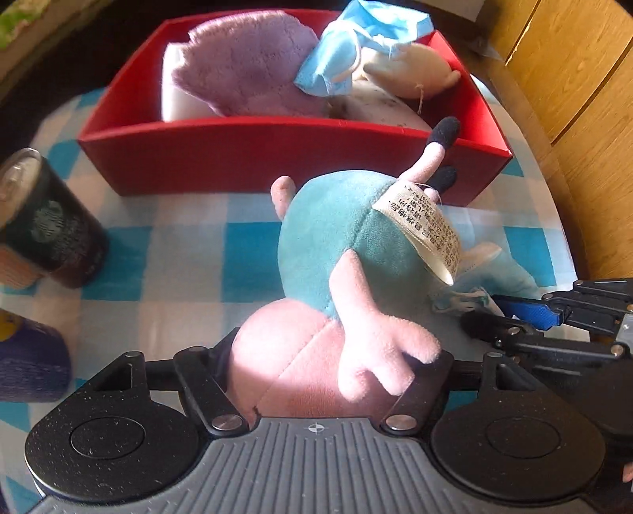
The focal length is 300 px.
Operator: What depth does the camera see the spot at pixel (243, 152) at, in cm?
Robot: 16.3
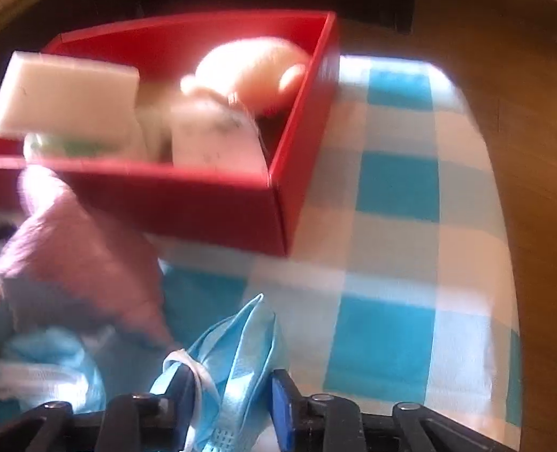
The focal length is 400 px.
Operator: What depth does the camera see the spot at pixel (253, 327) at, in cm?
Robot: 13.1
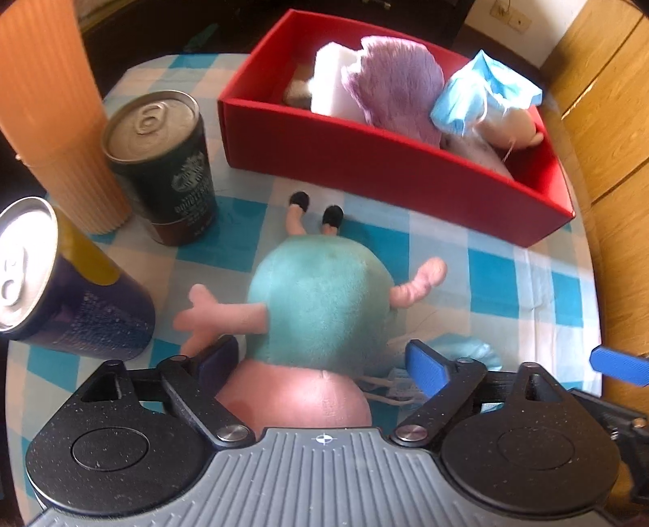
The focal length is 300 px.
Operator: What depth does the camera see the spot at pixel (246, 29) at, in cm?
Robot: 71.8
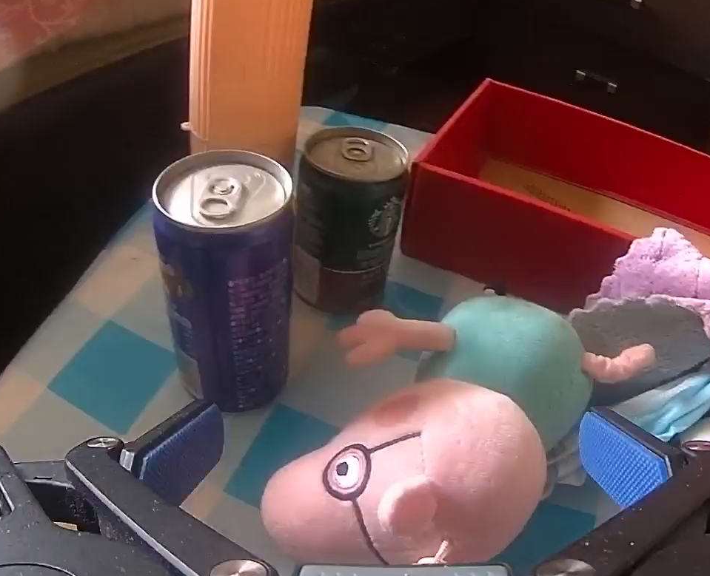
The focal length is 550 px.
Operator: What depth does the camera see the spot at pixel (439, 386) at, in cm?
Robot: 20.1
